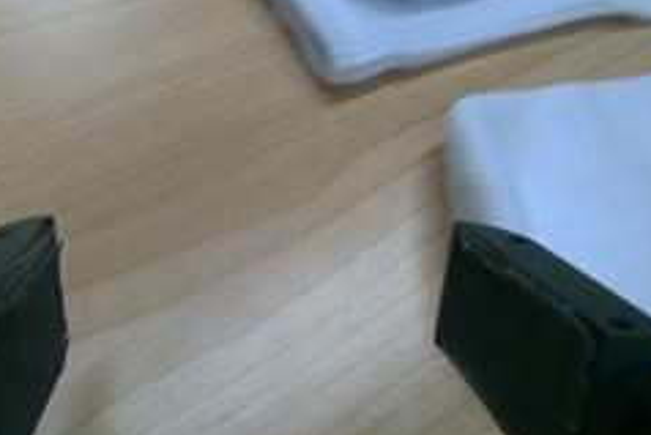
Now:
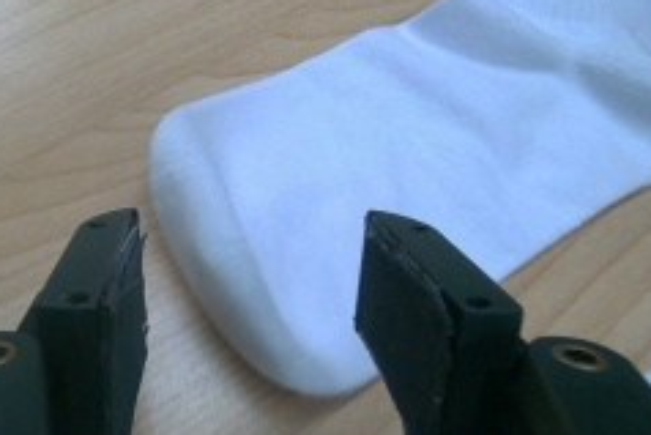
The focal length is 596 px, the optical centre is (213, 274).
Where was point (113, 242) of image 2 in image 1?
on the gripper
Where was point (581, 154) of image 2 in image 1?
out of view
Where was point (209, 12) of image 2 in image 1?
out of view
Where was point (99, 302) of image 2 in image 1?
on the gripper
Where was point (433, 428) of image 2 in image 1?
on the gripper
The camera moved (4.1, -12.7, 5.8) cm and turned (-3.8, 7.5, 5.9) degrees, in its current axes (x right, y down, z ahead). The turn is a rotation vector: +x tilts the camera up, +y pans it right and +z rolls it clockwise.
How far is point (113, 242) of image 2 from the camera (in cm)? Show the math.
Same point in image 1: it moves with the camera, so can't triangulate
Depth by eye ≈ 9.4 cm
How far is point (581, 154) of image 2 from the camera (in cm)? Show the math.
Same point in image 1: out of view, so can't triangulate
Depth by eye ≈ 17.3 cm
